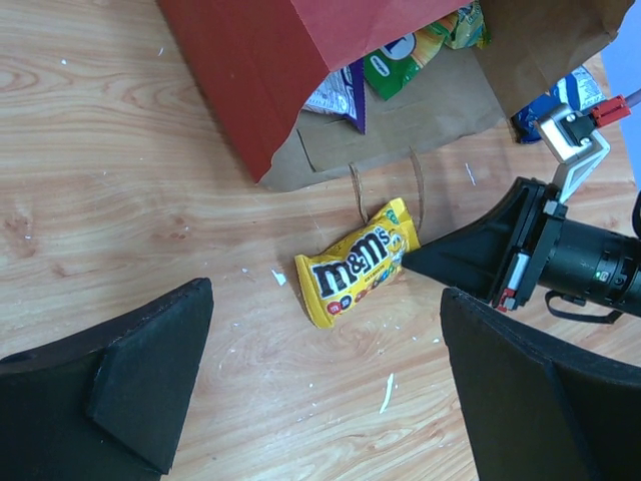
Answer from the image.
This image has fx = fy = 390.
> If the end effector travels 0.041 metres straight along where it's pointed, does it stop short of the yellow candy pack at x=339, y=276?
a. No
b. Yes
b
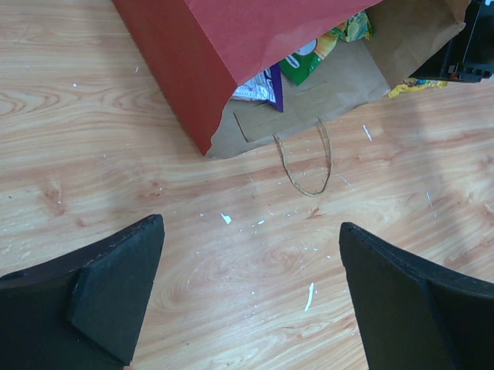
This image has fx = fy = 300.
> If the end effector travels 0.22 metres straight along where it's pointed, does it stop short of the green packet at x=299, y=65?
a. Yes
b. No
a
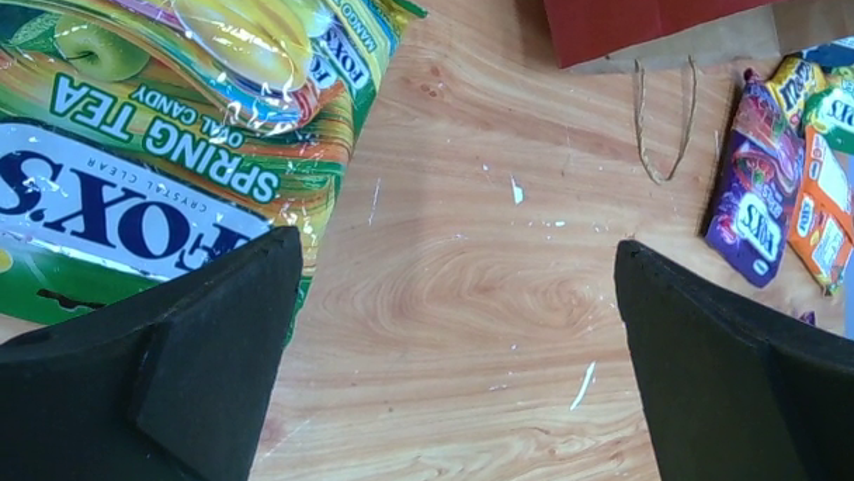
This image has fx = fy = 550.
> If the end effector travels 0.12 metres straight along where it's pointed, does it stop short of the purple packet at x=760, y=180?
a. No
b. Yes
b
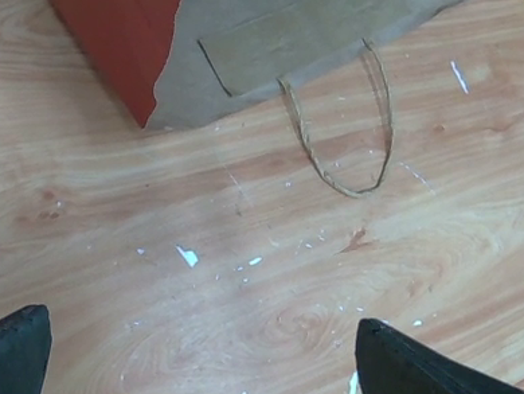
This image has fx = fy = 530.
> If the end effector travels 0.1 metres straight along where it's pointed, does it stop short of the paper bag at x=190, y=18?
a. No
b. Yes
b
